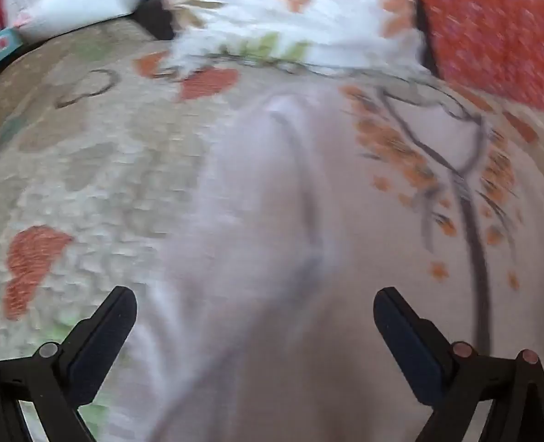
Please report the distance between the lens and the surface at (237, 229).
About 219 millimetres.
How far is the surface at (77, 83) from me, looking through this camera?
About 338 millimetres.
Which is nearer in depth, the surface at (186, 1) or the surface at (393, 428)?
The surface at (393, 428).
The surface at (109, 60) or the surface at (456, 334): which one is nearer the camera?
The surface at (456, 334).
